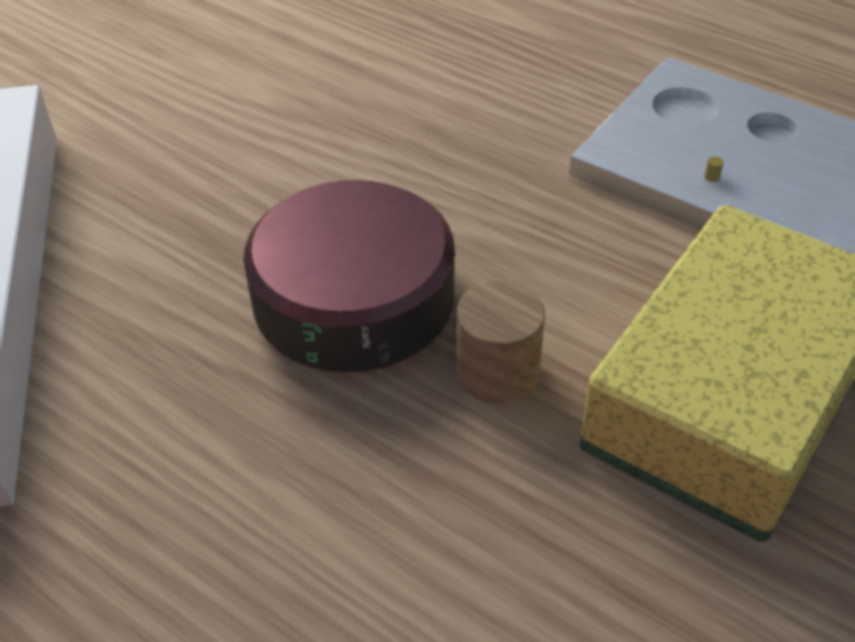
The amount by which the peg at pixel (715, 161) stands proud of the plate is 0.9 centimetres.
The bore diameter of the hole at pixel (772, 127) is 2.4 centimetres.
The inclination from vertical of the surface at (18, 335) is 0 deg.
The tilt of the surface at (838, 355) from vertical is 90 deg.
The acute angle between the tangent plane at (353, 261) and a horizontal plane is 0 deg.
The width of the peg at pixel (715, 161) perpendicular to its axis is 0.7 centimetres.
